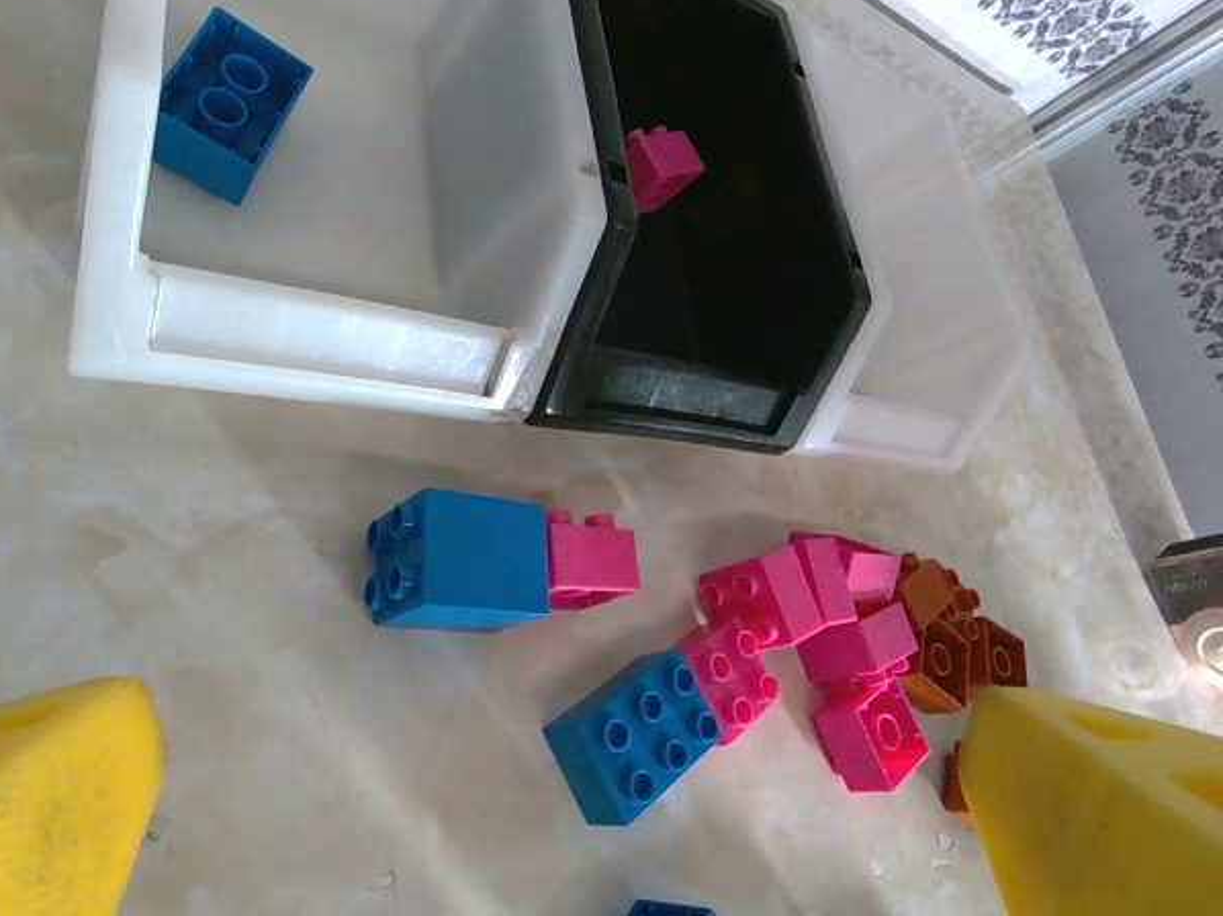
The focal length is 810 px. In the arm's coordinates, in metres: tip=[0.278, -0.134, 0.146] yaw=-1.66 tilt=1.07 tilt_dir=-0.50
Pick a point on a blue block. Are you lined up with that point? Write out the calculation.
Blue block: pixel (230, 93)
Where the gripper would land if lowered straight down: (233, 784)
Offset right in the picture ≈ -0.043 m
Offset up in the picture ≈ 0.177 m
Picture right, in the arm's axes = (cos(yaw), sin(yaw)) = (cos(-1.66), sin(-1.66)) = (-0.089, -0.996)
Picture up, in the arm's axes = (-sin(yaw), cos(yaw)) = (0.996, -0.089)
Move = offset right × picture right + offset up × picture up = -0.043 × (-0.089, -0.996) + 0.177 × (0.996, -0.089) = (0.180, 0.027) m
New position = tip + move = (0.278, -0.134) + (0.180, 0.027) = (0.458, -0.107) m
Length of the move = √(0.180² + 0.027²) = 0.182 m
Lined up (within 0.02 m)? 0.182 ≥ 0.02, so no
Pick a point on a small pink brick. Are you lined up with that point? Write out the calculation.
Small pink brick: pixel (870, 737)
Where the gripper would land if lowered straight down: (233, 784)
Offset right in the picture ≈ 0.219 m
Offset up in the picture ≈ 0.024 m
Picture right, in the arm's axes = (cos(yaw), sin(yaw)) = (cos(-1.66), sin(-1.66)) = (-0.089, -0.996)
Picture up, in the arm's axes = (-sin(yaw), cos(yaw)) = (0.996, -0.089)
Move = offset right × picture right + offset up × picture up = 0.219 × (-0.089, -0.996) + 0.024 × (0.996, -0.089) = (0.004, -0.220) m
New position = tip + move = (0.278, -0.134) + (0.004, -0.220) = (0.282, -0.354) m
Length of the move = √(0.004² + (-0.220)²) = 0.220 m
Lined up (within 0.02 m)? 0.220 ≥ 0.02, so no
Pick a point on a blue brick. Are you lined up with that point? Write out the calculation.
Blue brick: pixel (461, 557)
Where the gripper would land if lowered straight down: (233, 784)
Offset right in the picture ≈ 0.039 m
Offset up in the picture ≈ 0.056 m
Picture right, in the arm's axes = (cos(yaw), sin(yaw)) = (cos(-1.66), sin(-1.66)) = (-0.089, -0.996)
Picture up, in the arm's axes = (-sin(yaw), cos(yaw)) = (0.996, -0.089)
Move = offset right × picture right + offset up × picture up = 0.039 × (-0.089, -0.996) + 0.056 × (0.996, -0.089) = (0.052, -0.044) m
New position = tip + move = (0.278, -0.134) + (0.052, -0.044) = (0.330, -0.178) m
Length of the move = √(0.052² + (-0.044)²) = 0.068 m
Lined up (within 0.02 m)? 0.068 ≥ 0.02, so no
